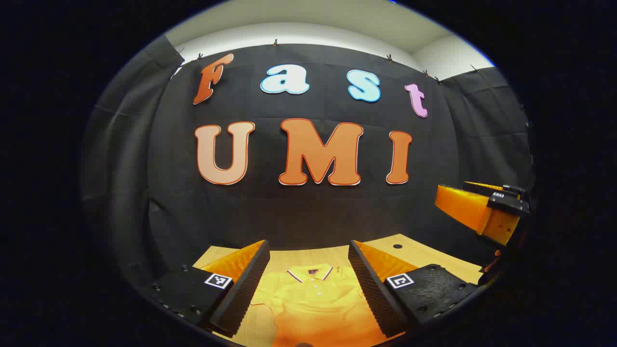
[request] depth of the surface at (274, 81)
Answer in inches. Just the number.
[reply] 24.1
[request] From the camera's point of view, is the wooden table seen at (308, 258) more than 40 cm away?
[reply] Yes.
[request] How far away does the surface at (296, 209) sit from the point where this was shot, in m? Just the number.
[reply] 0.693
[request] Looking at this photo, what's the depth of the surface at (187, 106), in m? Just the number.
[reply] 0.579
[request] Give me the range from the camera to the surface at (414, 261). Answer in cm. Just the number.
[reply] 48.0
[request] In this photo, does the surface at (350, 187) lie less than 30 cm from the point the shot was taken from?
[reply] No.
